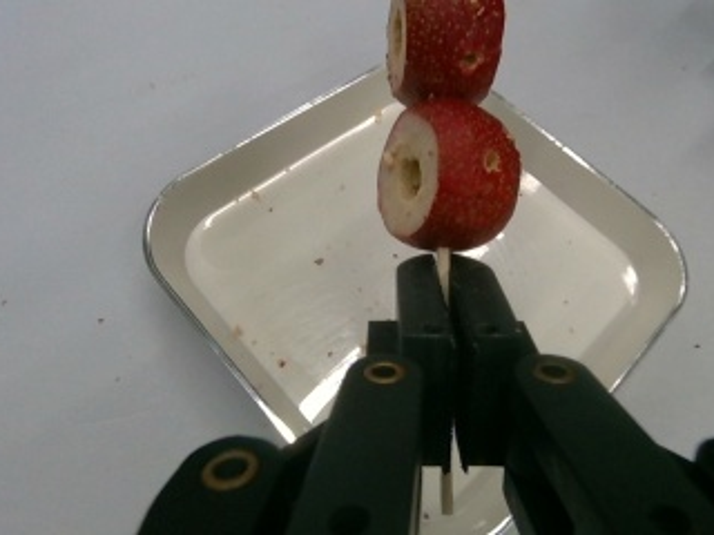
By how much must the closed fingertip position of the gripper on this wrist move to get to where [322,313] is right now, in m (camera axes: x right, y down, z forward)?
(-0.029, 0.008, 0.055)

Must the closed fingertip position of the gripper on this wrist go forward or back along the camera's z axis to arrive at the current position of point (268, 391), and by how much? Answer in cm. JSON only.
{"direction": "forward", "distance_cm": 3.8}

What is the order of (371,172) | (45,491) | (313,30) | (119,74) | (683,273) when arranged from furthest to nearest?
(313,30) > (119,74) > (371,172) > (683,273) > (45,491)

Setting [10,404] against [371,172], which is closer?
[10,404]

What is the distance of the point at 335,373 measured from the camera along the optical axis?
0.517ft

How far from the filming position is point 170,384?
0.514 feet

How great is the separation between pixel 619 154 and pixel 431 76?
0.161 metres

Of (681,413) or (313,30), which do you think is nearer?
(681,413)

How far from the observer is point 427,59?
94 millimetres

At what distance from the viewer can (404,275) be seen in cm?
9.6

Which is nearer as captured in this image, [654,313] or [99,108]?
[654,313]

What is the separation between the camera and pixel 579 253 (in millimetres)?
185

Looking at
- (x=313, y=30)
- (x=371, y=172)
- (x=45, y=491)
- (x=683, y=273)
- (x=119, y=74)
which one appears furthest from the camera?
(x=313, y=30)

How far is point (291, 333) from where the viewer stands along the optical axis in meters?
0.164

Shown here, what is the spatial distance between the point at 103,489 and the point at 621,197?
7.84 inches

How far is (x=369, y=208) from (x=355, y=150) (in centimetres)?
3.0

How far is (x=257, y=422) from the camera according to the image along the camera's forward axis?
15.2 cm

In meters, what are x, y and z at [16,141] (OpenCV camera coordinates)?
(-0.134, -0.050, 0.200)

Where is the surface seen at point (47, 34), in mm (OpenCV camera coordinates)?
(-140, -106, 229)

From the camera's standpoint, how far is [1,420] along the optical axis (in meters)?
0.150

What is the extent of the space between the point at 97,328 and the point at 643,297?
0.193m

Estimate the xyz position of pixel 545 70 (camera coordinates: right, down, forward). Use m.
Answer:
(0.097, -0.101, 0.241)

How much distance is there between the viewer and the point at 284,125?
0.187 metres

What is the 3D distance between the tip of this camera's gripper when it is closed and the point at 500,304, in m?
0.030

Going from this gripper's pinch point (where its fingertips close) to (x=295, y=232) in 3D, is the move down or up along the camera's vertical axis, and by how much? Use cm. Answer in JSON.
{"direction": "up", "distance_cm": 2.0}

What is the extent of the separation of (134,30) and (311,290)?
0.531ft

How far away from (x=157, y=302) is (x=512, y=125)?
0.506 ft
